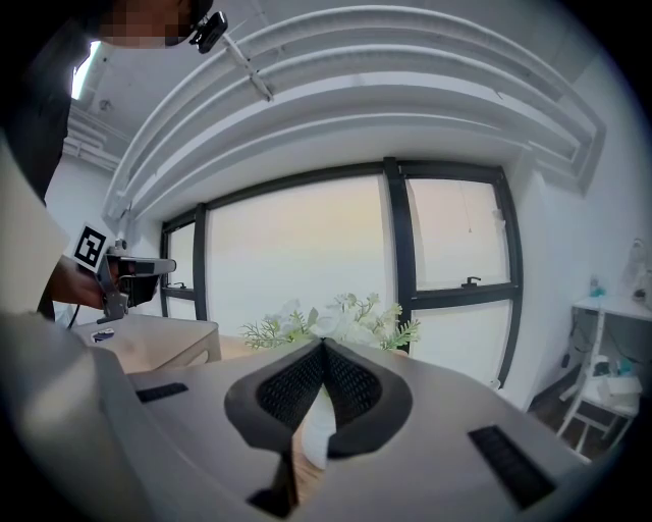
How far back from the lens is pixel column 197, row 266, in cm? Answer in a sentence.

From the viewpoint of this photo, pixel column 197, row 266 is 116.7cm away.

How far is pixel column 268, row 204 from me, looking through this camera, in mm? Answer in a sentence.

The distance between the lens and pixel column 268, row 204 is 1094mm.

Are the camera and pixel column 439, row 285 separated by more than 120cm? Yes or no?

No

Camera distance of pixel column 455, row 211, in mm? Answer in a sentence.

From the lens, pixel column 455, row 211 is about 774mm away.

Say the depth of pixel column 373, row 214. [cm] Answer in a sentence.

The camera is separated from pixel column 373, row 214 by 93.3cm.

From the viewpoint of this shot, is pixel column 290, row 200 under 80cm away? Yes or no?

No

